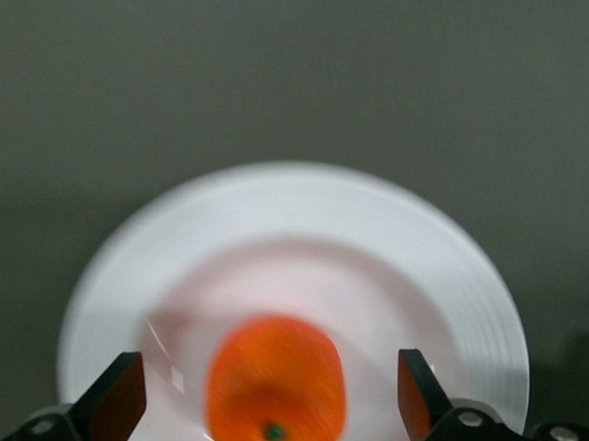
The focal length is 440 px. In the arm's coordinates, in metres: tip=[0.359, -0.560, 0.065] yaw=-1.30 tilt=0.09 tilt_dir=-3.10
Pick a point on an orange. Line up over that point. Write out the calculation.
Orange: at (276, 401)
Spot straight below the gripper: (279, 336)
Offset right in the picture ~ -0.001 m
Offset up in the picture ~ -0.021 m
Picture right, in the arm's axes = (cos(yaw), sin(yaw)) = (cos(-1.30), sin(-1.30)) = (0.267, -0.964)
Picture up, in the arm's axes = (-sin(yaw), cos(yaw)) = (0.964, 0.267)
Move = offset right * picture right + offset up * picture up = -0.001 * (0.267, -0.964) + (-0.021) * (0.964, 0.267) = (-0.021, -0.005) m
Target = tip + move = (0.359, -0.560) + (-0.021, -0.005) = (0.338, -0.565) m
Distance to move = sqrt((-0.021)**2 + (-0.005)**2) = 0.022 m
Lined up already (within 0.02 m)? 0.022 >= 0.02, so no
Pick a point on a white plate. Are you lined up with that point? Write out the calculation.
White plate: at (327, 244)
Spot straight below the gripper: (279, 336)
Offset right in the picture ~ 0.023 m
Offset up in the picture ~ 0.039 m
Picture right, in the arm's axes = (cos(yaw), sin(yaw)) = (cos(-1.30), sin(-1.30)) = (0.267, -0.964)
Picture up, in the arm's axes = (-sin(yaw), cos(yaw)) = (0.964, 0.267)
Move = offset right * picture right + offset up * picture up = 0.023 * (0.267, -0.964) + 0.039 * (0.964, 0.267) = (0.044, -0.012) m
Target = tip + move = (0.359, -0.560) + (0.044, -0.012) = (0.403, -0.572) m
Distance to move = sqrt(0.044**2 + (-0.012)**2) = 0.046 m
Lined up (within 0.02 m)? 0.046 >= 0.02, so no
